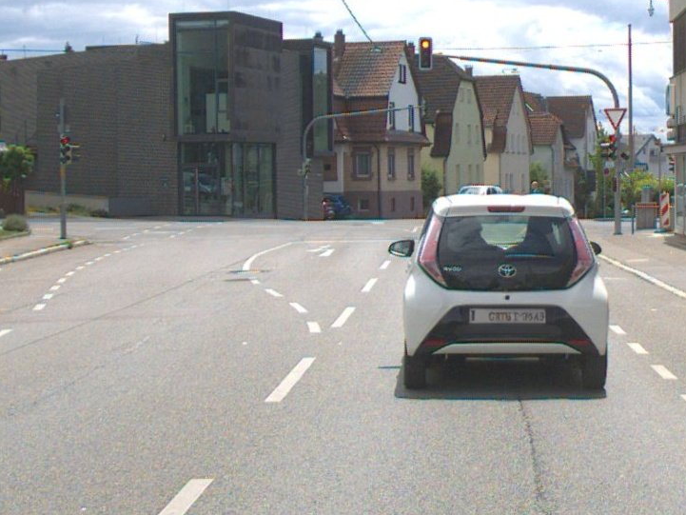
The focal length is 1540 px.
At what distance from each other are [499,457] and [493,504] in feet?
4.47

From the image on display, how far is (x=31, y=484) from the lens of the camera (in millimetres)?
8392

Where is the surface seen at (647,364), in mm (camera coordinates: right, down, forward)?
(2690, 904, 13449)

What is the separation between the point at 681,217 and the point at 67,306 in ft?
88.4

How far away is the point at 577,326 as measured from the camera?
11.3 metres

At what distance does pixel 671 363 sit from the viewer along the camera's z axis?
13.6 m

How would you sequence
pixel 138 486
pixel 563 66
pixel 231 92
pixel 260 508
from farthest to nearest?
1. pixel 231 92
2. pixel 563 66
3. pixel 138 486
4. pixel 260 508

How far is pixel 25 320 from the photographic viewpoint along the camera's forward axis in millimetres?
19735

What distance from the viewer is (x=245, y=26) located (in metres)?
77.8

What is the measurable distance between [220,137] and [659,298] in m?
57.5

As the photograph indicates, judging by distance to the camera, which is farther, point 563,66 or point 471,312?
point 563,66

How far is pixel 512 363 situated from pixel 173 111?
68.7m

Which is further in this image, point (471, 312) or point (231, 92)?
point (231, 92)

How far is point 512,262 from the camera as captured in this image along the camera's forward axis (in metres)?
11.3

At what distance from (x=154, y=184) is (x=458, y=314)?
69.4 metres

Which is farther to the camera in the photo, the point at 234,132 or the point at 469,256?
the point at 234,132

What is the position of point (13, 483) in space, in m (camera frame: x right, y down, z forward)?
(-1.70, 1.12, 8.40)

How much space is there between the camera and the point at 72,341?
16576mm

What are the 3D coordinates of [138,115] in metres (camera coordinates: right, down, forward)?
(-10.27, -6.89, 79.97)

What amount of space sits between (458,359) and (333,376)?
1636 mm

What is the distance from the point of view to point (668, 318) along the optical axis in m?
18.3

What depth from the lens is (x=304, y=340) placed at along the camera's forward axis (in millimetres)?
15864

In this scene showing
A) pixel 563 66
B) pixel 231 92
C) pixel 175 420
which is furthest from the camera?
pixel 231 92
